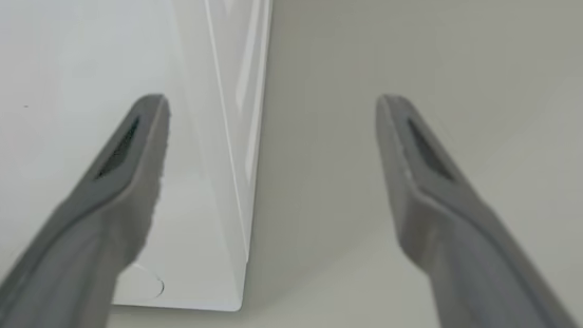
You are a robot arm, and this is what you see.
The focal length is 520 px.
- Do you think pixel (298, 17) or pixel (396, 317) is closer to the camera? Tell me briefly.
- Comparing pixel (298, 17) and pixel (396, 317), the smaller distance from the camera belongs to pixel (396, 317).
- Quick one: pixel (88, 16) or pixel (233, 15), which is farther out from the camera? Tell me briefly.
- Of pixel (233, 15) and pixel (88, 16), the one farther from the camera is pixel (233, 15).
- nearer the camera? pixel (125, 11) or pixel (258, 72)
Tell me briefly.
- Looking at pixel (125, 11) and pixel (258, 72), what sits nearer the lens is pixel (125, 11).
